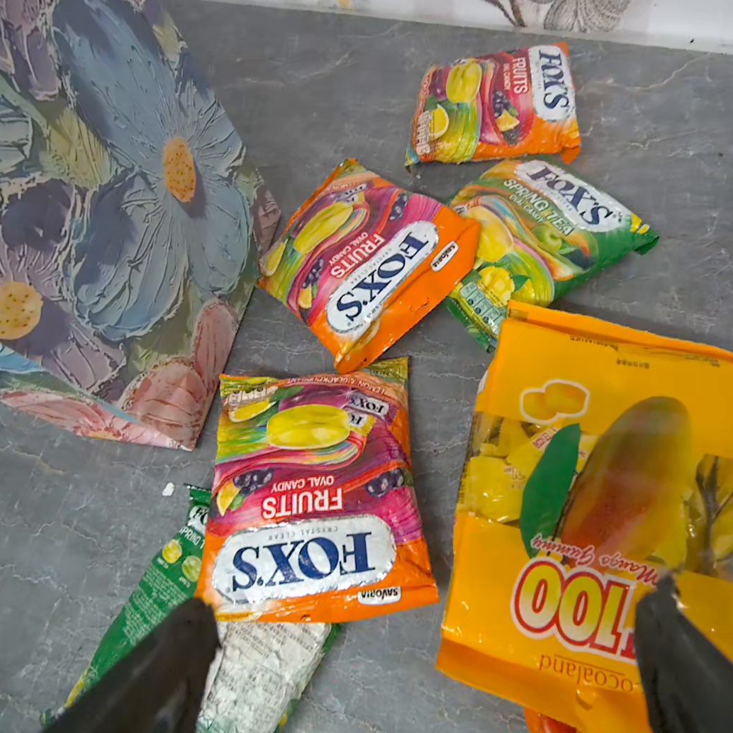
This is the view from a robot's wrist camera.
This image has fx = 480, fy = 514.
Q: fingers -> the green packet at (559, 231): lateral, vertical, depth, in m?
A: right 0.099 metres / up 0.012 metres / forward 0.271 metres
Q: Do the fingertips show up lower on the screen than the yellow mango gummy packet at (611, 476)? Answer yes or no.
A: yes
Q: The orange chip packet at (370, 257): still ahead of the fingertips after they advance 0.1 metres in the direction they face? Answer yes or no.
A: yes
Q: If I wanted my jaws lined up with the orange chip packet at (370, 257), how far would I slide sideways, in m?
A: left 0.032 metres
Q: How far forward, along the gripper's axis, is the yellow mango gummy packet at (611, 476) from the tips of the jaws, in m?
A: 0.118 metres
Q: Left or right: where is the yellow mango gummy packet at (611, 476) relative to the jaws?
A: right
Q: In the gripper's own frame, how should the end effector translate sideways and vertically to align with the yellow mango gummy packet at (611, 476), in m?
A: right 0.093 metres / down 0.061 metres
